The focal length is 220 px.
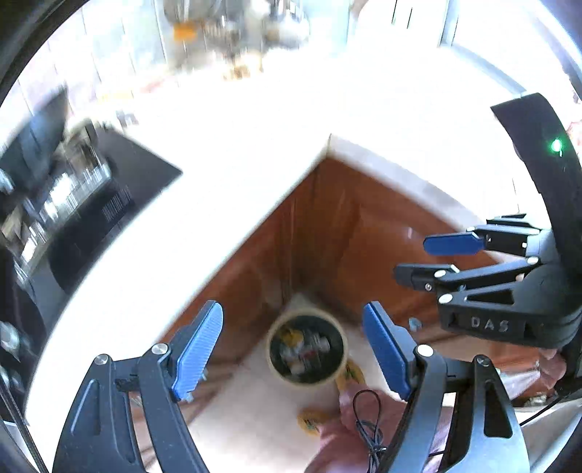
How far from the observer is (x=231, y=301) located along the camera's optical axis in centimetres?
33.4

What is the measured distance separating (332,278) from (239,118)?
0.46 m

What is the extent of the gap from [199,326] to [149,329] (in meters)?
0.10

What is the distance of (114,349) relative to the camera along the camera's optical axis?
12.1 centimetres

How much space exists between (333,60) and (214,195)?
356mm

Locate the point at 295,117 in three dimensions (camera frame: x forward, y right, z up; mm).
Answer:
(253, 8, 164)

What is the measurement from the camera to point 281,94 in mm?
294

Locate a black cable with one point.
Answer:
(367, 418)

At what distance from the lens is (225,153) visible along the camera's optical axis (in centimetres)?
21.7

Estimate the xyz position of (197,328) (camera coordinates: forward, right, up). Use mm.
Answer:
(86, -40, -35)

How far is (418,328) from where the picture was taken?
18.29 inches

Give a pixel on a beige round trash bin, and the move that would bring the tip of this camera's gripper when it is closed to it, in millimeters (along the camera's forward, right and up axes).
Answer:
(306, 311), offset (523, 52, -164)

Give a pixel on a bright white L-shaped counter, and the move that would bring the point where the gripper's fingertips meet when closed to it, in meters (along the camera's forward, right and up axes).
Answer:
(218, 164), offset (0.078, -0.072, 0.117)

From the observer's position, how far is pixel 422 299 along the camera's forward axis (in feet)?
1.27

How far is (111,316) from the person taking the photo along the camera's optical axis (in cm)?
13.3

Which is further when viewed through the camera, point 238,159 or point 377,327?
point 238,159

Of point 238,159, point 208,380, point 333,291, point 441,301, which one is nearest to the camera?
point 441,301

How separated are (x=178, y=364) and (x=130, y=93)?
0.67m

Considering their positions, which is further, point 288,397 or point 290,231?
point 288,397

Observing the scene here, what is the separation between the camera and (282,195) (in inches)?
9.11

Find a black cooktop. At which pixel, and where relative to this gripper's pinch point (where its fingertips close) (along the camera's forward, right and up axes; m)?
(109,193), offset (0.057, -0.204, 0.094)
